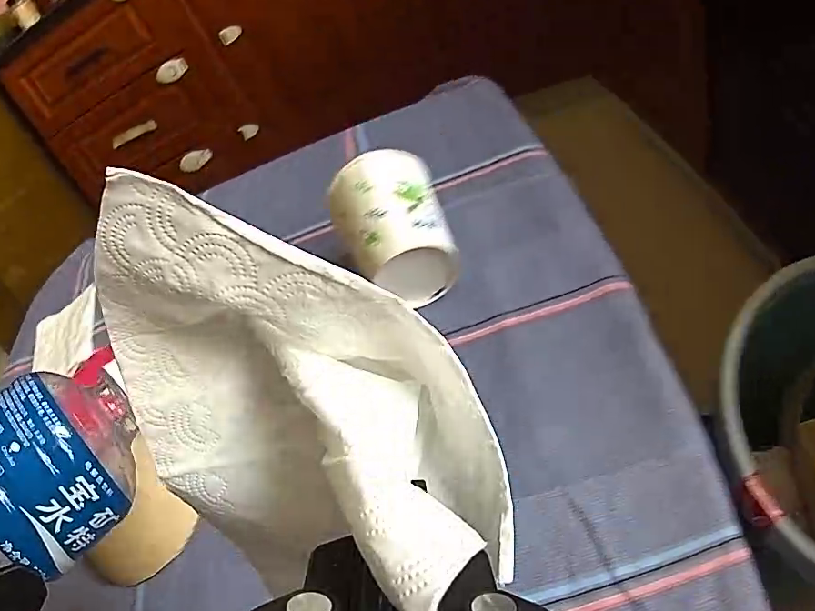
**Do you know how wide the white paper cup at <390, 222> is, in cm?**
6.0 cm

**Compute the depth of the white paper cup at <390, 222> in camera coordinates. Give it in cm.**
31.1 cm

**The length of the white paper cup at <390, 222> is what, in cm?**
10.2 cm

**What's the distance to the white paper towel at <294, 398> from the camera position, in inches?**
4.8 in

